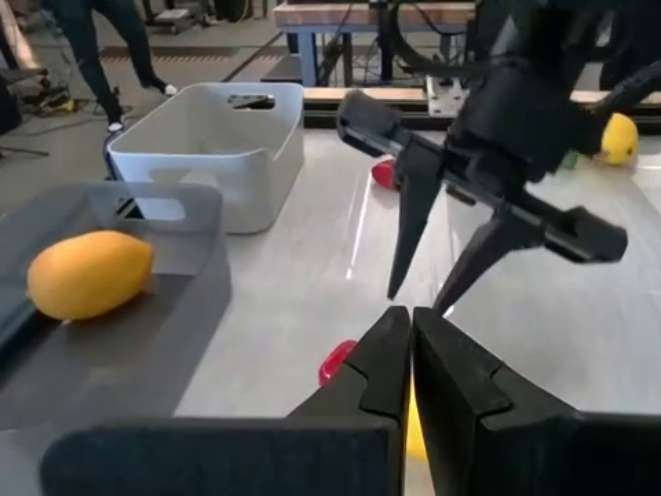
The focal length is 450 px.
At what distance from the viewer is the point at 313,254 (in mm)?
385

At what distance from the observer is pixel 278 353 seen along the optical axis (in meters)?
0.300

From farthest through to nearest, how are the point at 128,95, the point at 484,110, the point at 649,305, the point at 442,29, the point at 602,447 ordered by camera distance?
the point at 128,95 → the point at 442,29 → the point at 649,305 → the point at 484,110 → the point at 602,447

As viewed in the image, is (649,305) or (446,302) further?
(649,305)

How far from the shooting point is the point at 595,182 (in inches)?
17.47

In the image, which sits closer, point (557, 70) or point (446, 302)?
point (557, 70)

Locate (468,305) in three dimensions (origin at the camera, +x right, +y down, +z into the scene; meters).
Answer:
(0.102, 0.042, 0.320)

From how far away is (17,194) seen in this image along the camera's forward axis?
2372 millimetres

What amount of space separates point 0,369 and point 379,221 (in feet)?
0.982

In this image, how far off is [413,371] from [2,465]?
0.209m

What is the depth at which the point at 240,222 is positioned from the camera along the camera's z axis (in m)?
0.404

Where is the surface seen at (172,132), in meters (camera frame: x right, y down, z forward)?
(-0.165, -0.121, 0.488)

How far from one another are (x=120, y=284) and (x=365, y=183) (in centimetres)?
25.6

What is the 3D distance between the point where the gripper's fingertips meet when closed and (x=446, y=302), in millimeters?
161

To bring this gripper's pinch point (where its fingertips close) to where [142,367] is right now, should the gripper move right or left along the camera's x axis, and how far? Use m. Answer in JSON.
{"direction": "left", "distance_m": 0.115}

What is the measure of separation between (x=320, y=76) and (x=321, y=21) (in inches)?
9.94

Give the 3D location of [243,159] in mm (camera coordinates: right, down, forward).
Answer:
(-69, -71, 366)

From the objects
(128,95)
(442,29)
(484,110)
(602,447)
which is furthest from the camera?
(128,95)

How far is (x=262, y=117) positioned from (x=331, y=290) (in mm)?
277

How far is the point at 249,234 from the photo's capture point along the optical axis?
415 mm

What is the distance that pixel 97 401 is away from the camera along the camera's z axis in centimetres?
28.1

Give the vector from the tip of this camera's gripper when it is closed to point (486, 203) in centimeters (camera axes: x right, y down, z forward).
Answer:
(7.1, -4.6, 14.7)

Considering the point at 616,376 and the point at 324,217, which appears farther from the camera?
the point at 324,217

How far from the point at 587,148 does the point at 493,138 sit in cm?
4.5

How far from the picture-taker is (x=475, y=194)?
255 millimetres

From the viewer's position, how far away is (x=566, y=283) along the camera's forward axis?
1.080ft

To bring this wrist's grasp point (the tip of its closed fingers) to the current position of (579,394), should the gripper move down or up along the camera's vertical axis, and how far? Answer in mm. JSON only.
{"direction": "down", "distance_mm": 68}
